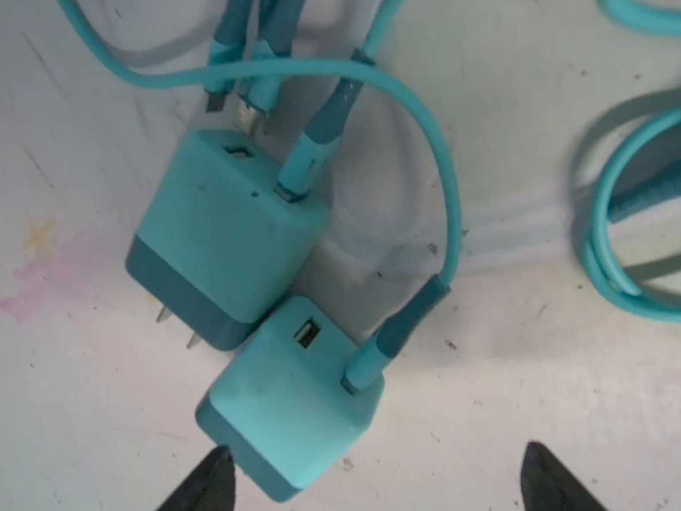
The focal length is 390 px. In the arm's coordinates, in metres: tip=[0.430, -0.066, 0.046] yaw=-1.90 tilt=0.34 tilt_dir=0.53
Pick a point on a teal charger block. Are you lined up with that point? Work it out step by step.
Teal charger block: pixel (279, 410)
Going straight down, the gripper lands at: (399, 375)
Gap right in the picture ≈ -0.029 m
Gap up in the picture ≈ 0.002 m
Picture right, in the arm's axes = (cos(yaw), sin(yaw)) = (cos(-1.90), sin(-1.90)) = (-0.323, -0.946)
Picture up, in the arm's axes = (-sin(yaw), cos(yaw)) = (0.946, -0.323)
Move = gap right × picture right + gap up × picture up = -0.029 × (-0.323, -0.946) + 0.002 × (0.946, -0.323) = (0.011, 0.027) m
New position = tip + move = (0.430, -0.066) + (0.011, 0.027) = (0.441, -0.039) m
Distance to move = √(0.011² + 0.027²) = 0.029 m
Lined up (within 0.02 m)? 0.029 ≥ 0.02, so no
